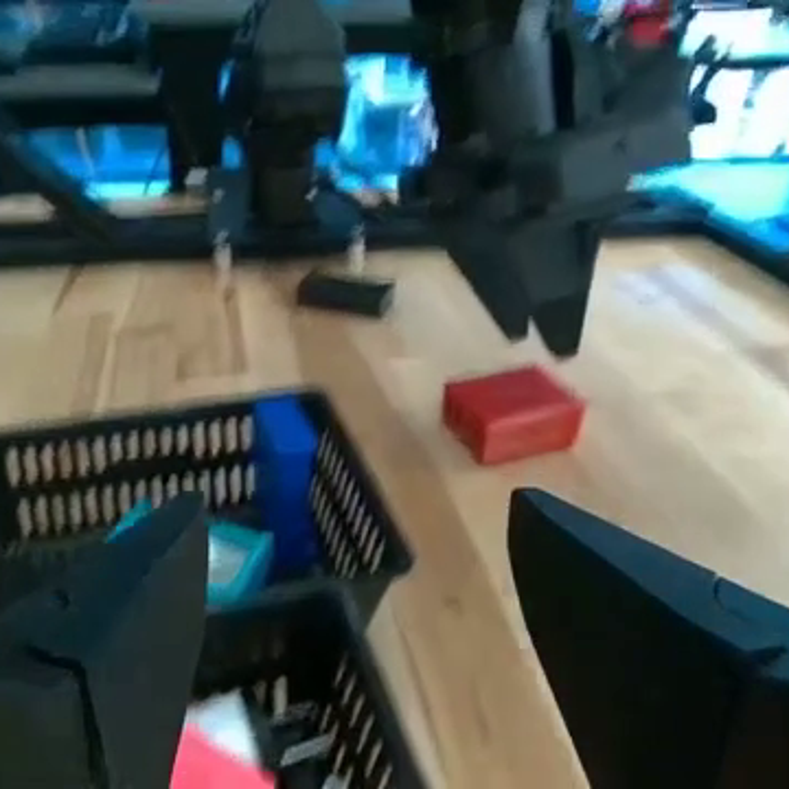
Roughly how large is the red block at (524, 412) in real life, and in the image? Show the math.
True span ≈ 6.5 cm
Edges: (449, 428), (580, 401)
Apparent span = √((580 − 449)² + (428 − 401)²) = 134 px
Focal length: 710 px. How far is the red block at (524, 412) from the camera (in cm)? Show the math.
Distance = focal length × true span / apparent span = 710 × 6.5 / 134 = 34.4 cm
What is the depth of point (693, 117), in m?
0.237
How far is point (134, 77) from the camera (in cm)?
93.4
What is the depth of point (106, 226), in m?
0.549
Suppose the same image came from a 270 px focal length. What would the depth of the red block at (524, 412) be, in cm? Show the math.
Distance = focal length × true span / apparent span = 270 × 6.5 / 134 = 13.1 cm
